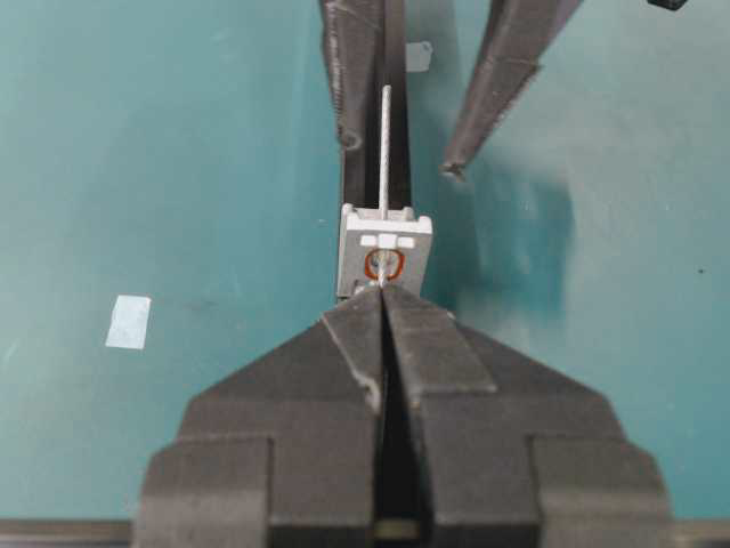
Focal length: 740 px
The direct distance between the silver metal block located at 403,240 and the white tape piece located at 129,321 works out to 3.8 in.
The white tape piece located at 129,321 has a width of 0.4 in.
